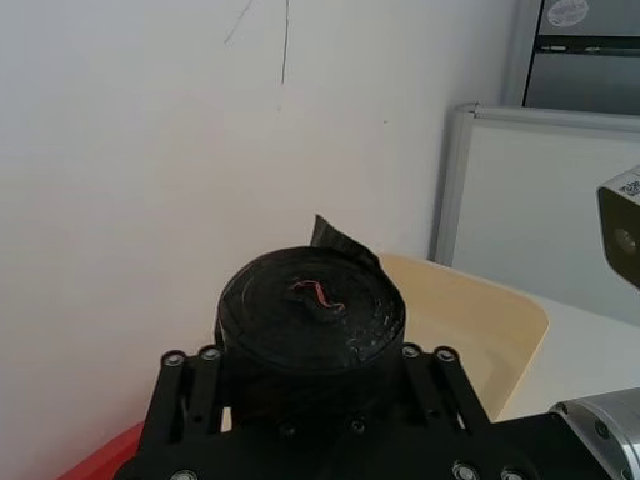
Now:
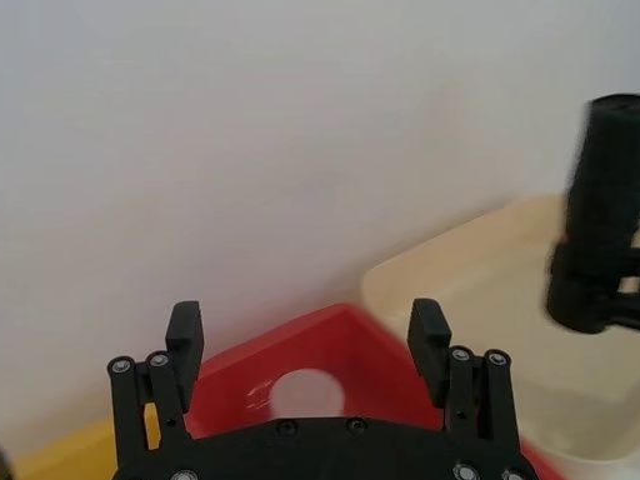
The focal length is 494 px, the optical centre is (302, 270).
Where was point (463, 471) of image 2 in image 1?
on the gripper
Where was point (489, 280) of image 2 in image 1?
hidden
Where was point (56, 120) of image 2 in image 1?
out of view
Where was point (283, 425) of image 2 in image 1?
on the gripper
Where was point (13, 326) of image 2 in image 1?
out of view
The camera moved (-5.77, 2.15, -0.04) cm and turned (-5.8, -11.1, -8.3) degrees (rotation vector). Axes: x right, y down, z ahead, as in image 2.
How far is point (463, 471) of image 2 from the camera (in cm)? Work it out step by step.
In image 1: it moves with the camera, so can't triangulate
Estimated depth: about 10.7 cm
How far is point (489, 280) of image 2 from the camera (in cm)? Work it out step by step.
In image 1: hidden, so can't triangulate
Estimated depth: about 62.6 cm
